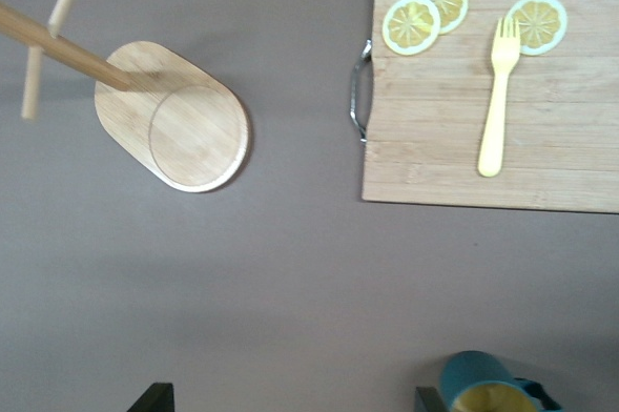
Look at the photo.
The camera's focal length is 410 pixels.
- To protect a centred gripper from the mug, on which side should a bumper pad go, left or right?
- right
- Suppose a half-photo thumbnail must exclude the mug. Which half, left or right, should it show?
- left
